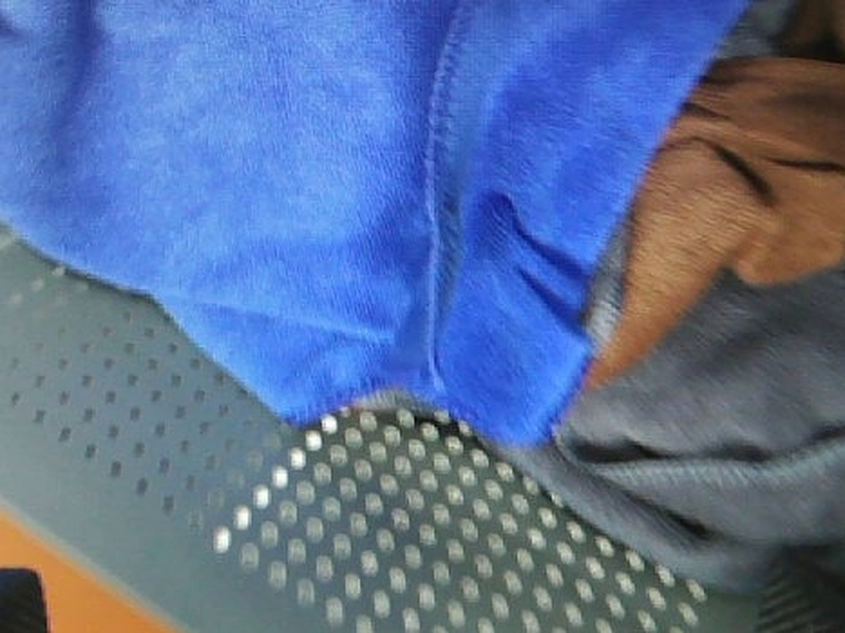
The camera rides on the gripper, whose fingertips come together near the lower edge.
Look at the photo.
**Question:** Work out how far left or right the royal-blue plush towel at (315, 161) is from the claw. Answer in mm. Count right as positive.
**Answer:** -23

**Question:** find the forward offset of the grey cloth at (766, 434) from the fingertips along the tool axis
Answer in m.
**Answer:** 0.118

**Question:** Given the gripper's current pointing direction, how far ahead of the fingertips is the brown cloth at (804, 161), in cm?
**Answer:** 13.0

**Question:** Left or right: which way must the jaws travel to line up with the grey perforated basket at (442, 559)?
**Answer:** right

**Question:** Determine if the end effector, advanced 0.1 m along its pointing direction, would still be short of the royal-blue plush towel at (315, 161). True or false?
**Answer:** true

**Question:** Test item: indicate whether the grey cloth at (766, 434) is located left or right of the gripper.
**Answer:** right

